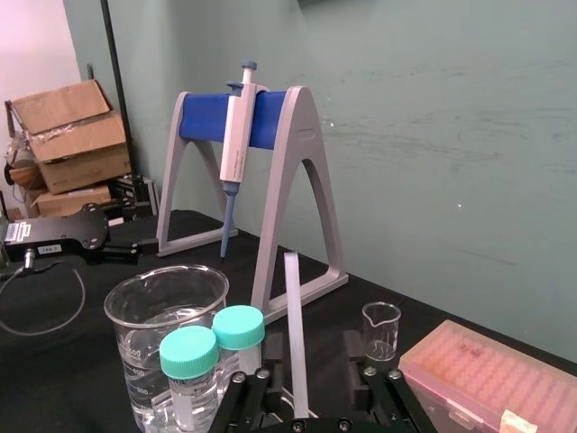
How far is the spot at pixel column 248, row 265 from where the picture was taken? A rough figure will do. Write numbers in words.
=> Five hundred eighty millimetres.
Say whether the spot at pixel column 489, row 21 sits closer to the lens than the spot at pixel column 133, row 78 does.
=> Yep.
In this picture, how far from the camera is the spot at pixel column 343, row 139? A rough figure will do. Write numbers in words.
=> Eight hundred twenty-five millimetres.
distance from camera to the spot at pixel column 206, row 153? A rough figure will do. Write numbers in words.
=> Six hundred thirty millimetres.
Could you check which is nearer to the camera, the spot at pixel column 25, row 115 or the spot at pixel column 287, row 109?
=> The spot at pixel column 287, row 109.
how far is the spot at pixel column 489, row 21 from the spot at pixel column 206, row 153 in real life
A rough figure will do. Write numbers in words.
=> Five hundred nine millimetres.
